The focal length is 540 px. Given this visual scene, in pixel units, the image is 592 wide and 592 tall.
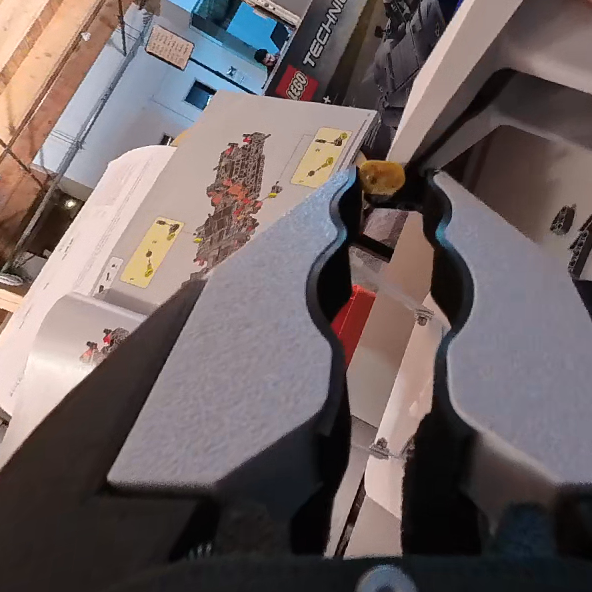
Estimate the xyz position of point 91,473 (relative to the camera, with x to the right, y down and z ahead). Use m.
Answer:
(-0.023, 0.020, 0.073)

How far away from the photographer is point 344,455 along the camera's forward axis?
8.3 cm

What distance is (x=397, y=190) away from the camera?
5.04 inches

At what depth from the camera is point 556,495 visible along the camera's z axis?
0.061 metres

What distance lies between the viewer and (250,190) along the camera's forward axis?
19.33 inches

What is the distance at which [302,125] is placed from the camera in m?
0.500

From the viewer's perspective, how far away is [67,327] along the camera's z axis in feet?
1.599

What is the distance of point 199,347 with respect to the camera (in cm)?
8.6

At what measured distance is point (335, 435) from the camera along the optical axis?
7.5 cm

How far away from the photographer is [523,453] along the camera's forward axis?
65 mm
